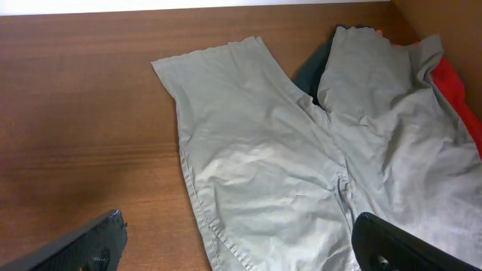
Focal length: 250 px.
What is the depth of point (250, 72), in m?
0.518
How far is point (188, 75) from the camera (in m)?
0.510
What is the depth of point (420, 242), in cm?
6.8
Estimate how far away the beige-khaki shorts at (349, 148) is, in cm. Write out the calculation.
True size ≈ 50.4 cm
Edge pixels: (180, 152), (476, 146)
Apparent size = √((476 - 180)² + (152 - 146)²) = 296 px
Depth = focal length × true size / apparent size = 250 × 50.4 / 296 = 42.6 cm
